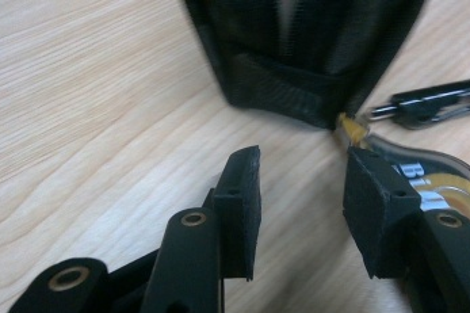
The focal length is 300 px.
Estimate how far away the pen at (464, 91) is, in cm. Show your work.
Physical size: about 1.3 cm
Edge pixels: (462, 81), (468, 111)
Size in the image = sqrt((468 - 462)^2 + (111 - 81)^2) = 31 px
Distance from the camera = focal length * physical size / size in the image = 300 * 1.3 / 31 = 12.6 cm
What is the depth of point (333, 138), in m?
0.12
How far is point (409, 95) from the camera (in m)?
0.12
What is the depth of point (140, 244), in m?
0.10
